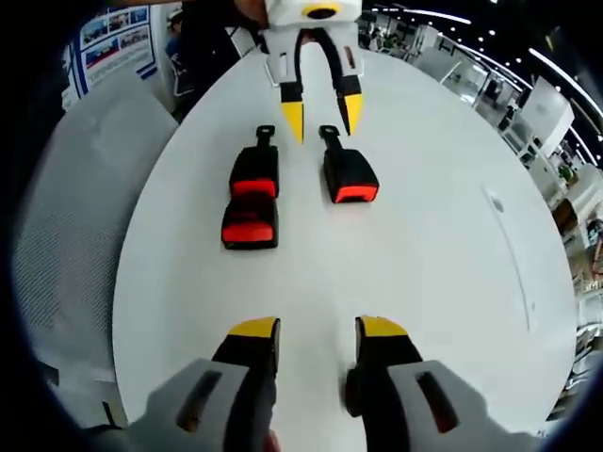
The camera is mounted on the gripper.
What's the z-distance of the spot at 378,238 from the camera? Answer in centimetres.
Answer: It's about 19.5 centimetres away.
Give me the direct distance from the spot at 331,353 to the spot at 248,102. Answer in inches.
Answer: Roughly 17.0 inches.
